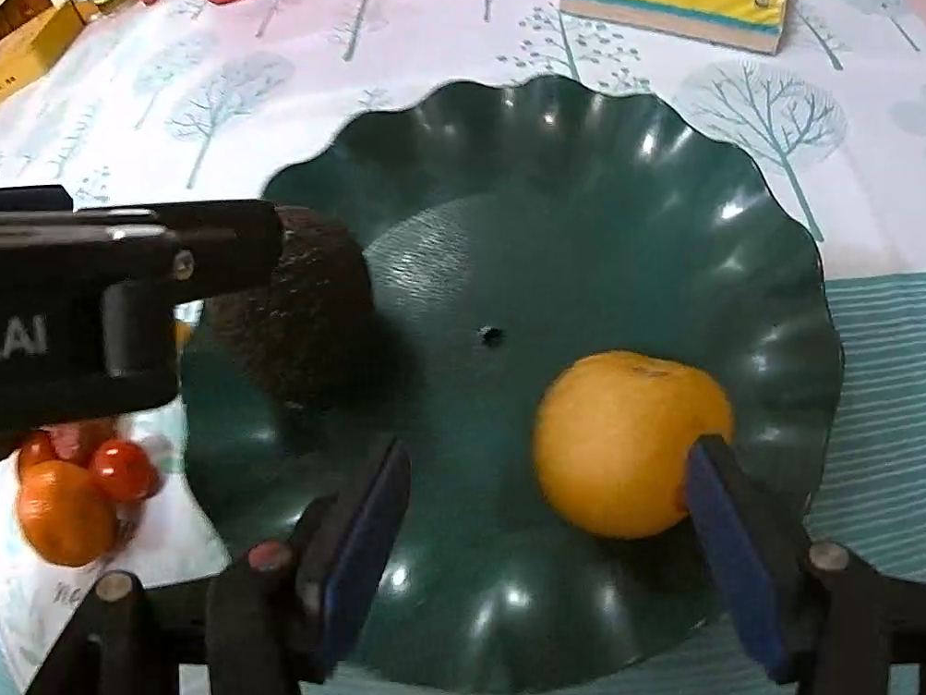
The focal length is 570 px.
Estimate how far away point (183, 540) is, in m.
0.173
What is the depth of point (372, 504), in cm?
9.3
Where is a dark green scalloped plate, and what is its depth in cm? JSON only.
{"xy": [547, 213], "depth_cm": 23.0}
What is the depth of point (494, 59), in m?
0.300
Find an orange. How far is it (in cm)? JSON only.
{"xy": [619, 421], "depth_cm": 13.8}
